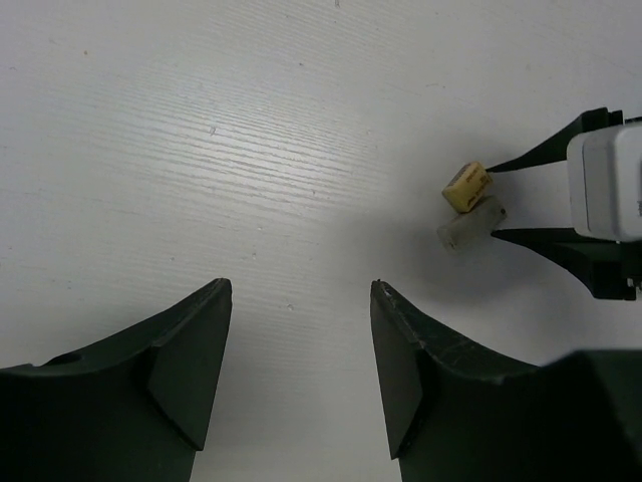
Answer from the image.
Input: From the camera's point of view, is the surface at (96, 460) more than 10 centimetres away?
(A) Yes
(B) No
Output: (B) No
Input: From this vantage point, how far off is the surface at (195, 45)?
(A) 38.6 centimetres
(B) 24.1 centimetres
Output: (B) 24.1 centimetres
Input: Where along the depth axis is the surface at (116, 324), counting from the camera?
(A) 50.5 centimetres
(B) 23.3 centimetres
Output: (B) 23.3 centimetres
Input: I'm wondering how far the surface at (116, 324) is from the surface at (195, 45).
(A) 17.6 centimetres
(B) 38.6 centimetres
(C) 8.1 centimetres
Output: (A) 17.6 centimetres
Input: Let me know the depth of the surface at (161, 305).
(A) 24.0 centimetres
(B) 16.7 centimetres
(C) 34.5 centimetres
Output: (A) 24.0 centimetres
Input: how far away is the surface at (65, 23) from the camera in this shot
(A) 22.1 centimetres
(B) 13.9 centimetres
Output: (A) 22.1 centimetres
